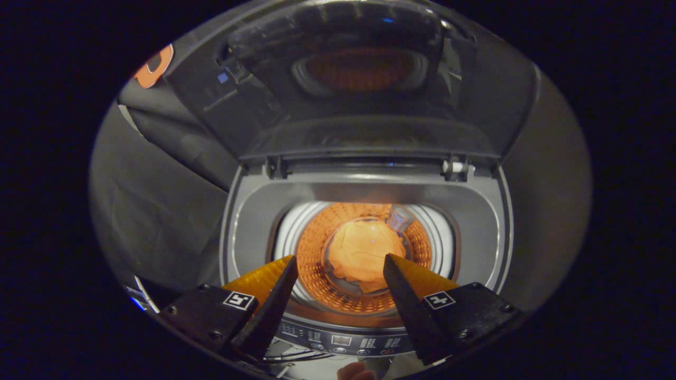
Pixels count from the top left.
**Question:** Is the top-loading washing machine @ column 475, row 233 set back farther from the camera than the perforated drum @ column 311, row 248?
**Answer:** No

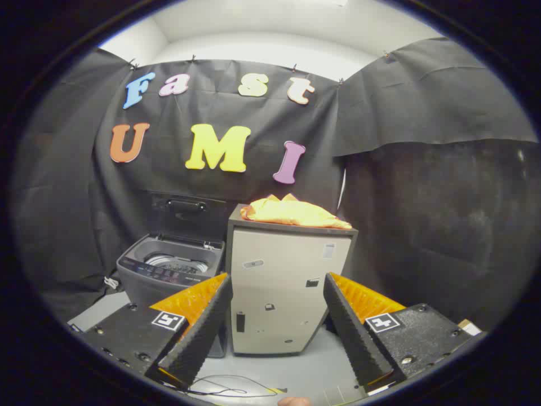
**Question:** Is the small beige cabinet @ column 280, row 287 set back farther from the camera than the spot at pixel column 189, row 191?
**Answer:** No

